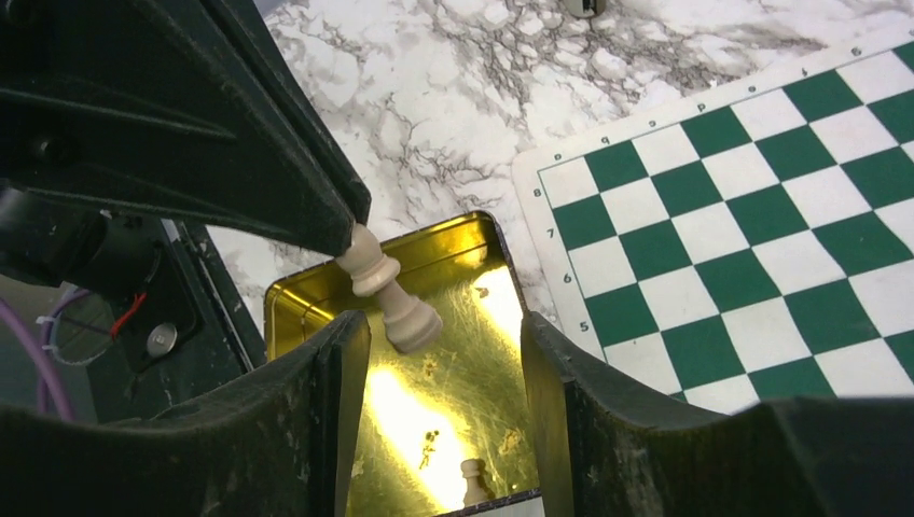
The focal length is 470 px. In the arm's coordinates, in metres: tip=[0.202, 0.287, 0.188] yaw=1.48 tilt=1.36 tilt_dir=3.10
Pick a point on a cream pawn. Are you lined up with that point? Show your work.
Cream pawn: at (384, 287)
Spot straight below the gripper: (442, 320)
Gap right in the image: about -0.009 m
Gap up in the image: about 0.001 m
Image right, in the arm's axes = (cos(yaw), sin(yaw)) = (cos(1.48), sin(1.48)) = (0.091, 0.996)
Image up, in the arm's axes = (-sin(yaw), cos(yaw)) = (-0.996, 0.091)
Move = gap right * image right + gap up * image up = -0.009 * (0.091, 0.996) + 0.001 * (-0.996, 0.091) = (-0.002, -0.009) m
New position = tip + move = (0.202, 0.287) + (-0.002, -0.009) = (0.200, 0.278) m
Distance to move = sqrt((-0.002)^2 + (-0.009)^2) = 0.009 m
Lined up (within 0.02 m)? 0.009 < 0.02, so yes
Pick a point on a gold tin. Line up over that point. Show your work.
Gold tin: at (431, 404)
Spot straight below the gripper: (442, 320)
Gap right in the image: about -0.060 m
Gap up in the image: about 0.008 m, ignoring height (the point only appears below the landing spot because of the viewpoint)
Image right, in the arm's axes = (cos(yaw), sin(yaw)) = (cos(1.48), sin(1.48)) = (0.091, 0.996)
Image up, in the arm's axes = (-sin(yaw), cos(yaw)) = (-0.996, 0.091)
Move = gap right * image right + gap up * image up = -0.060 * (0.091, 0.996) + 0.008 * (-0.996, 0.091) = (-0.013, -0.059) m
New position = tip + move = (0.202, 0.287) + (-0.013, -0.059) = (0.189, 0.228) m
Distance to move = sqrt((-0.013)^2 + (-0.059)^2) = 0.060 m
Lined up before moving (within 0.02 m)? 0.060 >= 0.02, so no
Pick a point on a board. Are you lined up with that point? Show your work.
Board: at (744, 205)
Spot straight below the gripper: (442, 320)
Gap right in the image: about 0.158 m
Gap up in the image: about 0.124 m
Image right, in the arm's axes = (cos(yaw), sin(yaw)) = (cos(1.48), sin(1.48)) = (0.091, 0.996)
Image up, in the arm's axes = (-sin(yaw), cos(yaw)) = (-0.996, 0.091)
Move = gap right * image right + gap up * image up = 0.158 * (0.091, 0.996) + 0.124 * (-0.996, 0.091) = (-0.109, 0.169) m
New position = tip + move = (0.202, 0.287) + (-0.109, 0.169) = (0.093, 0.456) m
Distance to move = sqrt((-0.109)^2 + 0.169^2) = 0.201 m
Lined up (within 0.02 m)? 0.201 >= 0.02, so no
